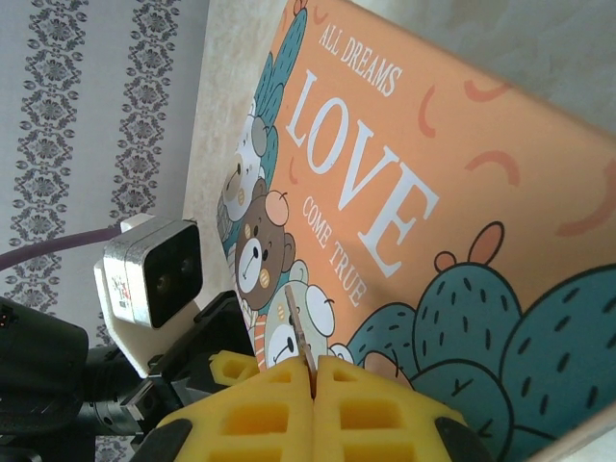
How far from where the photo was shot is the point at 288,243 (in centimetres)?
14.0

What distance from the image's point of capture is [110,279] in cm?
16.5

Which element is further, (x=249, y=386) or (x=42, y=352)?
(x=42, y=352)

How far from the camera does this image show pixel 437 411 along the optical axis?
2.59 inches

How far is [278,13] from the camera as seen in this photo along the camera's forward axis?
354mm

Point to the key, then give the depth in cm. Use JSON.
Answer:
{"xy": [296, 323], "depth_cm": 12.1}

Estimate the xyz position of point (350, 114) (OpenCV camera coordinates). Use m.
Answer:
(0.012, -0.035, 0.110)

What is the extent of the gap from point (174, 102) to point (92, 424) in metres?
0.57

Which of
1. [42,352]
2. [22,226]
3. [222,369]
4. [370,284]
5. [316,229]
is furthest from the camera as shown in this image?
[22,226]

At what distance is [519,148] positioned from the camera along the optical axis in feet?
0.22

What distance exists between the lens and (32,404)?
19.4cm

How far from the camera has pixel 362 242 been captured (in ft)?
0.33

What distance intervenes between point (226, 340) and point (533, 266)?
7.07 inches

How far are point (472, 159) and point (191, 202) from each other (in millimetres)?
553

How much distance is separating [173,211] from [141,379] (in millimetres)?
528

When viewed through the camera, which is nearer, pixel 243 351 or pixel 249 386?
pixel 249 386

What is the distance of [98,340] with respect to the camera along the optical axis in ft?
2.16

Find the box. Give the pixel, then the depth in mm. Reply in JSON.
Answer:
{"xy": [432, 192], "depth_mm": 82}

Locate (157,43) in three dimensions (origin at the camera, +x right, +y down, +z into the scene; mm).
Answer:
(-257, -327, 640)
